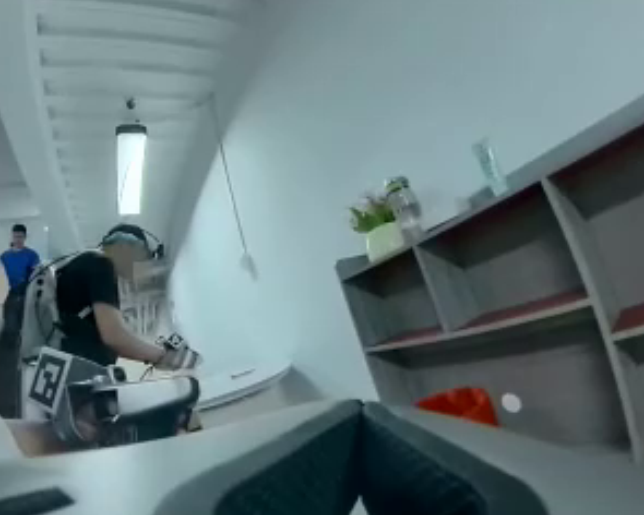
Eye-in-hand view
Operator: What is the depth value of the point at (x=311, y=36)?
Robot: Somewhere near 109.1 cm.
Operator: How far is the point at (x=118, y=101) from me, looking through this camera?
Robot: It's roughly 189.8 cm from the lens.
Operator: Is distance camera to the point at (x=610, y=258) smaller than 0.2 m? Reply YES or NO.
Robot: NO
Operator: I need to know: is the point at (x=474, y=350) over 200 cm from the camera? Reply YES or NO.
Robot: NO
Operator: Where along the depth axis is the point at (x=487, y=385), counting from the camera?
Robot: Roughly 72.8 cm.
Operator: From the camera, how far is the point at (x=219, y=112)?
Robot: The point at (x=219, y=112) sits about 197.8 cm away.
